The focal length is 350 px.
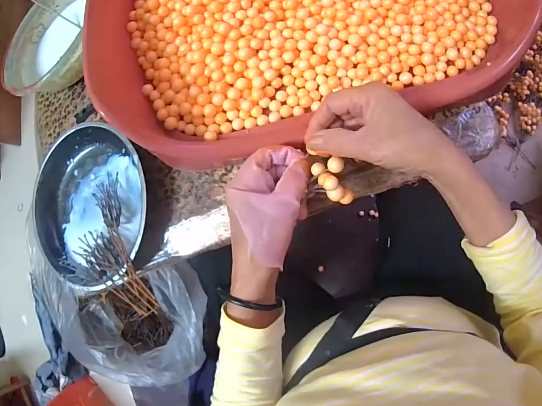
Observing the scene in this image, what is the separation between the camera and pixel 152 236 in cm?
40.1

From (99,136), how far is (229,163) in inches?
7.29

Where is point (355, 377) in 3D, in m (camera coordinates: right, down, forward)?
(0.068, 0.142, 0.253)

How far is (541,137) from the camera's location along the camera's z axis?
685 mm

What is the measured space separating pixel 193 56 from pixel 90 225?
0.826 ft

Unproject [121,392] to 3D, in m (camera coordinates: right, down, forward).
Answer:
(-0.500, 0.583, 0.921)

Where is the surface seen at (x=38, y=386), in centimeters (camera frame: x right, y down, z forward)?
(-90.9, 63.8, 95.4)

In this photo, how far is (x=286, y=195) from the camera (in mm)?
300

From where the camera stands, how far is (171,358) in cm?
71.3

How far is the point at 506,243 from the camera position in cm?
25.9

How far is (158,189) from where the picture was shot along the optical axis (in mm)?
401

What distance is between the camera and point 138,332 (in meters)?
0.832

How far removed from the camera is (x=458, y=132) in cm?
32.9

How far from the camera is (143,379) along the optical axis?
69.3cm

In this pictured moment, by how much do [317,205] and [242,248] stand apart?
101mm

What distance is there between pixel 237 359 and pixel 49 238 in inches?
12.22

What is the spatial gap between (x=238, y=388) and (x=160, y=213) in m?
0.217

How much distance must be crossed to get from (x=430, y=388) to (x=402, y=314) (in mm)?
118
